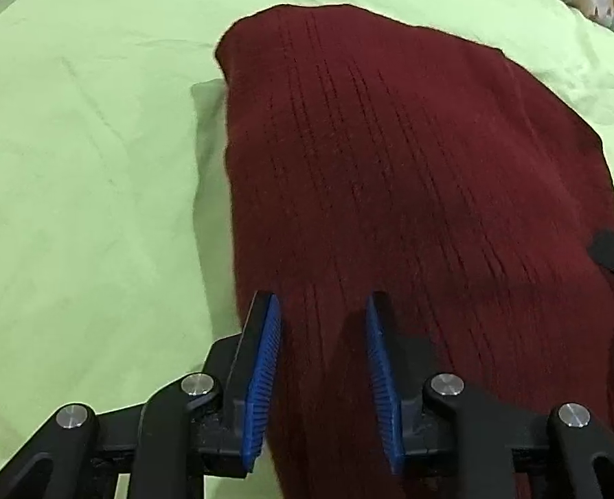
For this image, determine the depth of the dark red ribbed sweater at (398,160). If it isn't there, say "skip".

Approximately 14.6 cm.

What depth would a depth sensor at the camera report for the green bedsheet at (20,181)? If it isn't there, say "skip".

Approximately 17.8 cm.

